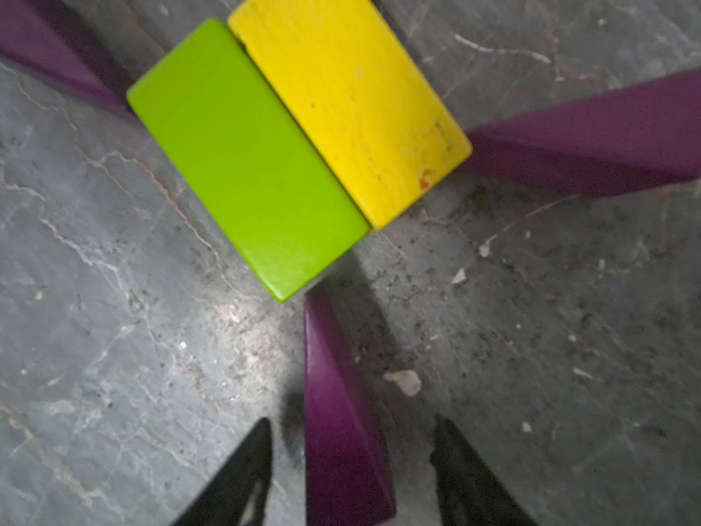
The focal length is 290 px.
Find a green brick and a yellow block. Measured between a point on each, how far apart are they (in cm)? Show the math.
Green brick: at (212, 112), depth ~ 6.9 cm
Yellow block: at (337, 66), depth ~ 6.9 cm
Difference across the image ~ 3.1 cm
Depth difference = 6.9 - 6.9 = 0.0 cm
Straight-line distance = sqrt(difference across the image**2 + depth difference**2) = sqrt(3.1**2 + 0.0**2) = 3.1 cm
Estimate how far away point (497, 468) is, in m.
0.104
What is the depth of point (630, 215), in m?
0.100
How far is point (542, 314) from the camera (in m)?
0.101
